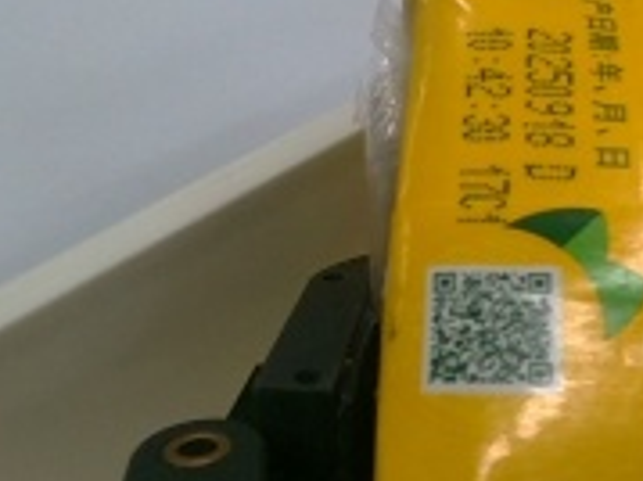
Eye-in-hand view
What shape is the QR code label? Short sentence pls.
It's square.
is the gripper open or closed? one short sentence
I can't tell, since only part of a black mechanism is visible.
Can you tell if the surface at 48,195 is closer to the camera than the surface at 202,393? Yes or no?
No
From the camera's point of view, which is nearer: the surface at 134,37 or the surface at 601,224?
surface at 601,224
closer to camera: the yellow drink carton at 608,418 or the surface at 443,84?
yellow drink carton at 608,418
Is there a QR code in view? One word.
Yes
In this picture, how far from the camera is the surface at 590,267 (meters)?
0.071
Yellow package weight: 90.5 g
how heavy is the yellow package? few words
90.5 g
